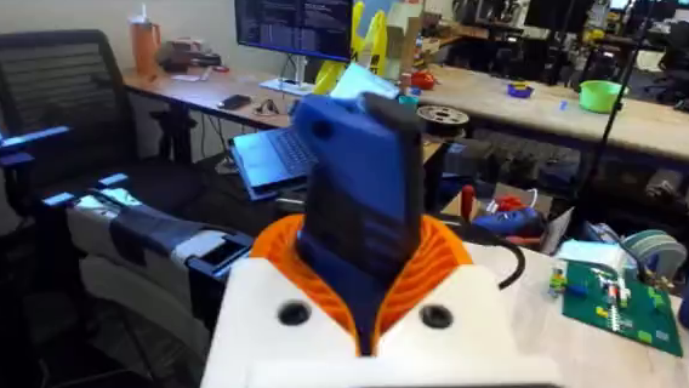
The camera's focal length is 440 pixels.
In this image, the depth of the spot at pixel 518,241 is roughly 1.0 metres.
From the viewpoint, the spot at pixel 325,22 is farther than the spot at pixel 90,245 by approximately 1.4 metres.
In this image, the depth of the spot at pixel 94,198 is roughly 0.5 metres.
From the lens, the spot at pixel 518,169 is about 2.9 metres away.
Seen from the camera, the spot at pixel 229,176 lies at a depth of 3.0 metres.
